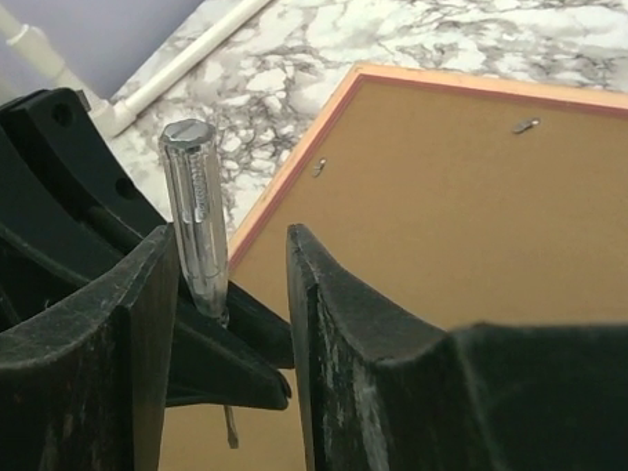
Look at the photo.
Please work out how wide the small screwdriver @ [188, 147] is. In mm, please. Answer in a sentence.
The true width of the small screwdriver @ [188, 147] is 14 millimeters.

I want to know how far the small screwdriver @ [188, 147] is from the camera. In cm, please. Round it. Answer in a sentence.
The small screwdriver @ [188, 147] is at a depth of 13 centimeters.

